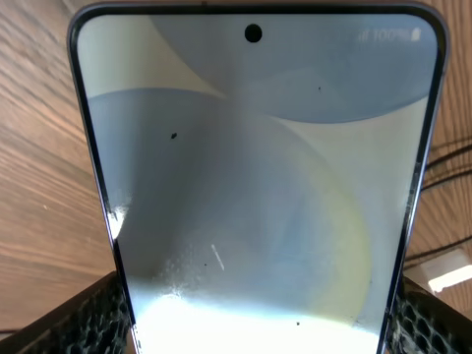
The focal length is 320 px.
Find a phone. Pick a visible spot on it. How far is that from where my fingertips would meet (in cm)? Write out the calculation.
Where the fingertips would meet: pixel (261, 290), depth ≈ 9.5 cm
Phone: pixel (258, 104), depth ≈ 6.8 cm
Forward = object depth − fingertip depth = 6.8 − 9.5 = -2.7 cm
Right of the fingertips ≈ 0.0 cm
Down from the fingertips ≈ -4.9 cm
Distance = √(forward² + right² + down²) = √((-2.7)² + 0.0² + (-4.9)²) = 5.6 cm
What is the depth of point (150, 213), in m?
0.079
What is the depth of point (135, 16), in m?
0.062
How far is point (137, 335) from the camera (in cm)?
9.4
